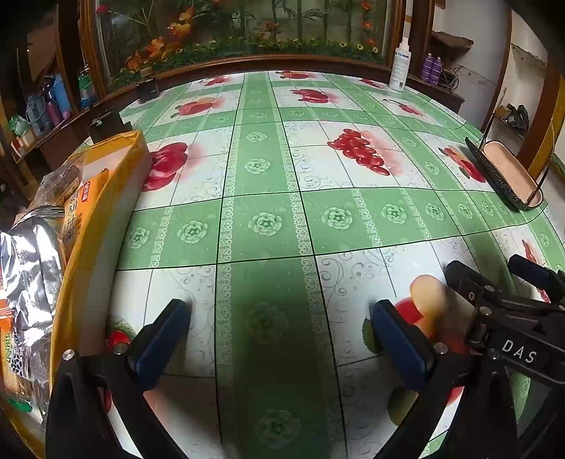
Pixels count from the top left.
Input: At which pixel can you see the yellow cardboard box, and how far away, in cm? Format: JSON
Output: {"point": [116, 170], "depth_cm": 12.5}
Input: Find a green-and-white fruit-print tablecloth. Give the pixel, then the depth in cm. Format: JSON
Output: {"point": [268, 198], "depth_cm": 16.6}
